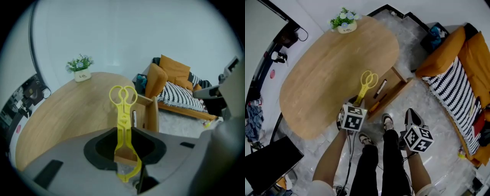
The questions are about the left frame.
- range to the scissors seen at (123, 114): 12.0cm
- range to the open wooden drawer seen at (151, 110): 32.4cm
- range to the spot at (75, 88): 29.4cm
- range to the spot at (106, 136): 6.7cm
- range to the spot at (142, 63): 92.5cm
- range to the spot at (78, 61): 26.2cm
